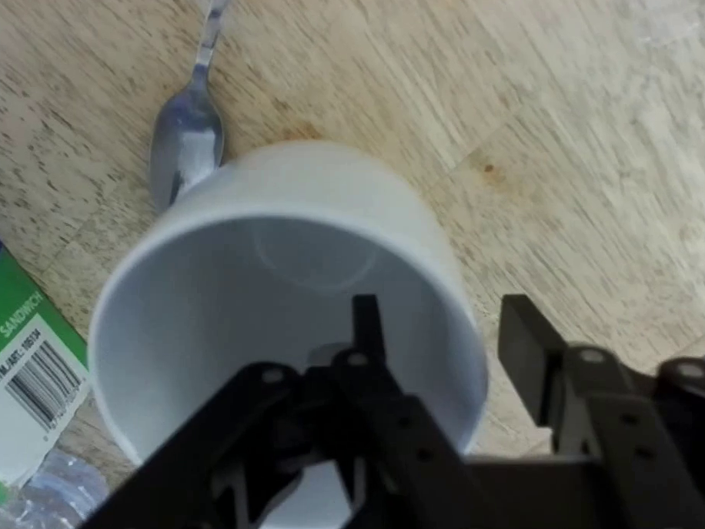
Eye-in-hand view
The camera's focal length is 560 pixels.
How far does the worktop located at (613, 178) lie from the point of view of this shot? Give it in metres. 0.223 metres.
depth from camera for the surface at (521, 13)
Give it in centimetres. 19.7 centimetres.
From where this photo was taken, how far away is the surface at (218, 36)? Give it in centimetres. 19.7 centimetres.
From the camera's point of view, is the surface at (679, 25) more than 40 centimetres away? Nope.
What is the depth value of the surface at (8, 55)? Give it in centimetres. 19.9 centimetres.
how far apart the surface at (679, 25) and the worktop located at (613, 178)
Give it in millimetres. 56 millimetres.
